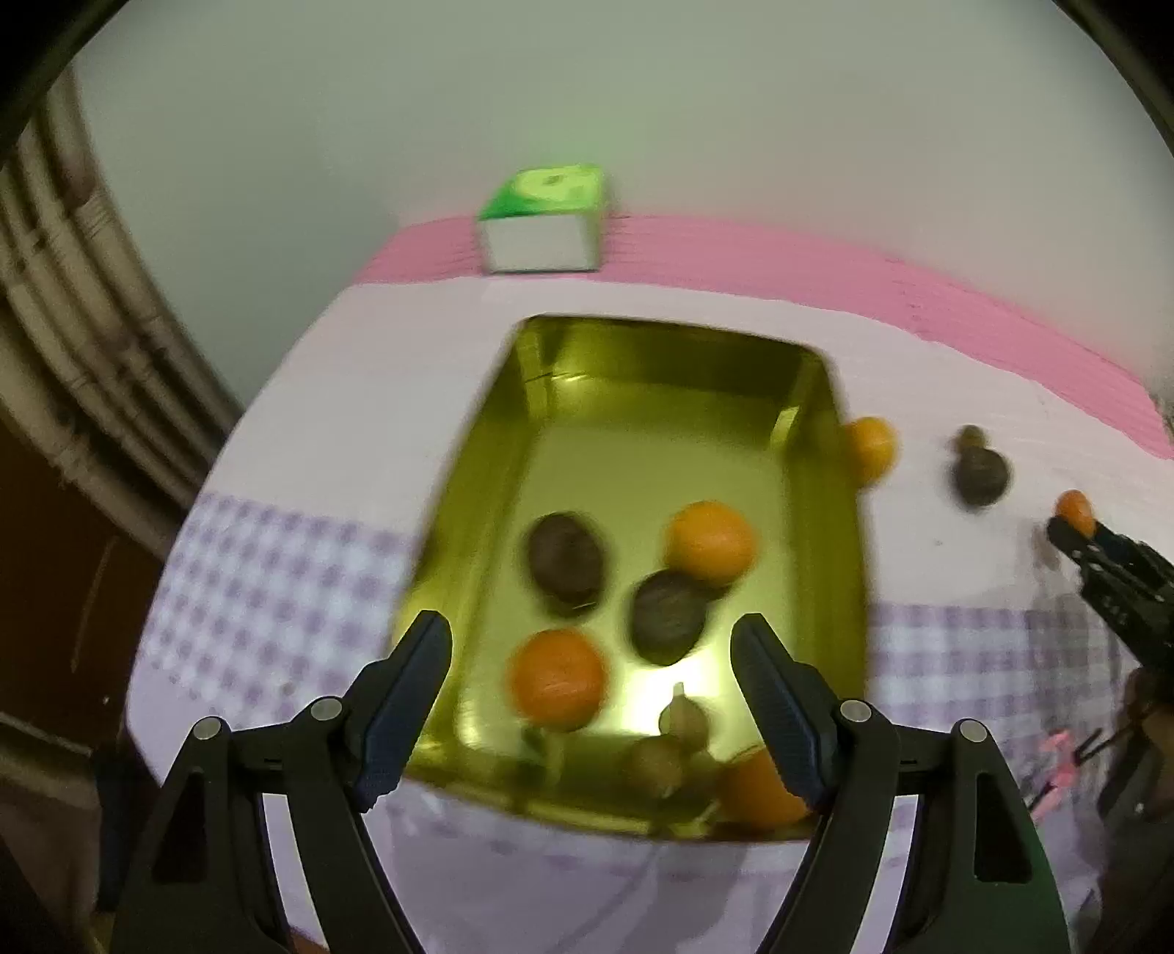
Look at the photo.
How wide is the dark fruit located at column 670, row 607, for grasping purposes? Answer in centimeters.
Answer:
approx. 3.1 cm
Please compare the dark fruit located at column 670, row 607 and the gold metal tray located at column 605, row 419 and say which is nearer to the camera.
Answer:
the dark fruit
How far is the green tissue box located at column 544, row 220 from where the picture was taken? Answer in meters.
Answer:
approx. 0.310 m
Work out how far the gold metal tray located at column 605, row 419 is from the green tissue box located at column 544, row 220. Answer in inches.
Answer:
approx. 7.4 in
